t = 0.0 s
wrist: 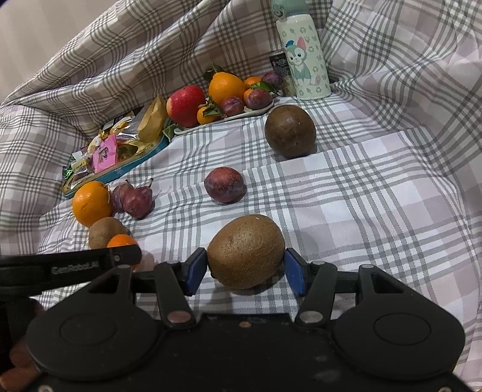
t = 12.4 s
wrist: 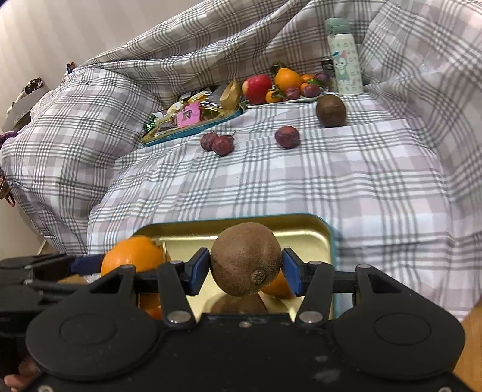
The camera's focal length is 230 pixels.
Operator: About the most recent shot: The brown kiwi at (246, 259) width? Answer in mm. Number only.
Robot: 46
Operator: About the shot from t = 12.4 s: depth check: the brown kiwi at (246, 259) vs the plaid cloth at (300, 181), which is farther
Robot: plaid cloth
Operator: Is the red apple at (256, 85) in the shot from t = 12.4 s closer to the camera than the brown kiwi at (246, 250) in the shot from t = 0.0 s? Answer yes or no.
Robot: no
